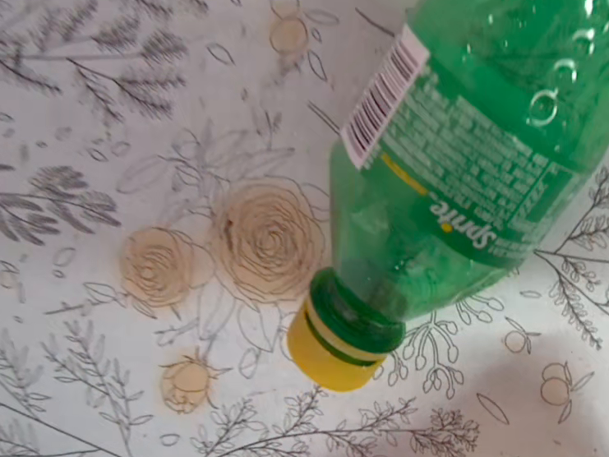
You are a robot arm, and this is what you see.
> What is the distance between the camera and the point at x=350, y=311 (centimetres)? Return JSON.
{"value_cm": 15.9}
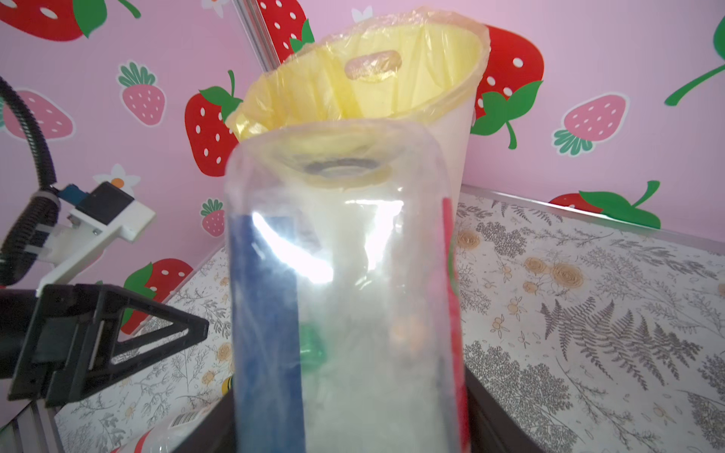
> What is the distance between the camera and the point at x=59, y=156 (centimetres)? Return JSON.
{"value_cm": 40.6}
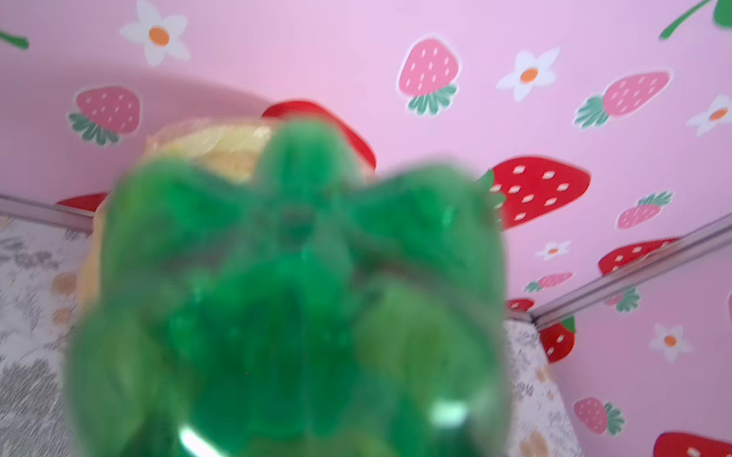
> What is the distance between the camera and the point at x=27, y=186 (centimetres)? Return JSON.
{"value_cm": 45.1}
